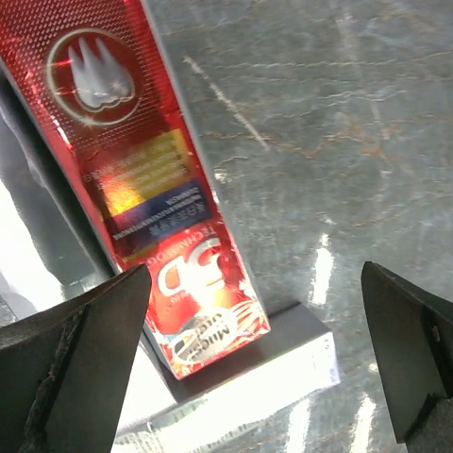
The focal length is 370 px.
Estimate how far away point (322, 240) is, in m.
0.253
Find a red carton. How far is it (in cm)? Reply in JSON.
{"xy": [82, 60], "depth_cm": 13.6}
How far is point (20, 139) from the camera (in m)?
0.137
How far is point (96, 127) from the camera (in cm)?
14.5
